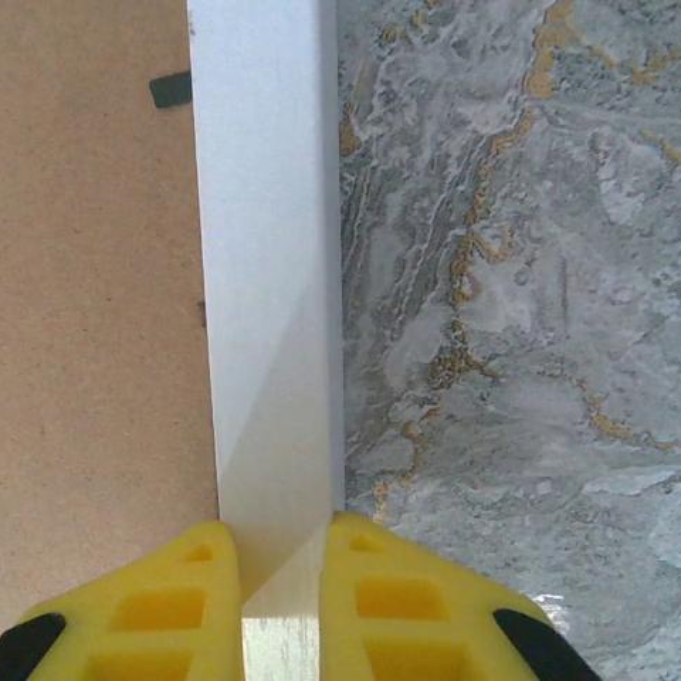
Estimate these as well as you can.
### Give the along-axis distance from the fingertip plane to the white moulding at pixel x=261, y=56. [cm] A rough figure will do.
2 cm

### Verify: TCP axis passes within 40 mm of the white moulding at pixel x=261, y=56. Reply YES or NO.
NO

